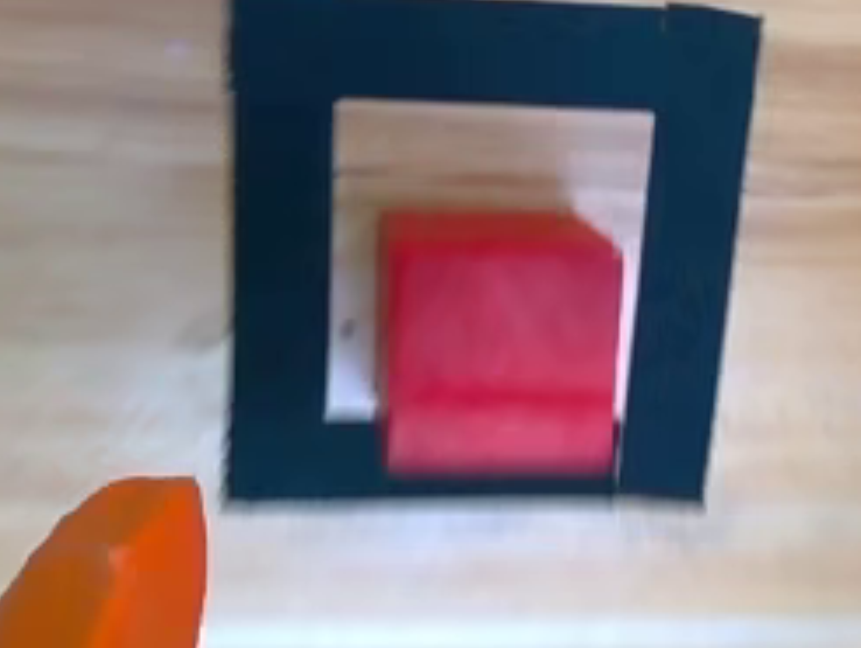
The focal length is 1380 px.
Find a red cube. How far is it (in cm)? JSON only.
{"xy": [505, 306], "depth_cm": 23.7}
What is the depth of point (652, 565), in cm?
30.2
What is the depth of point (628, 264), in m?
0.280
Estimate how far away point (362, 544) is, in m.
0.290
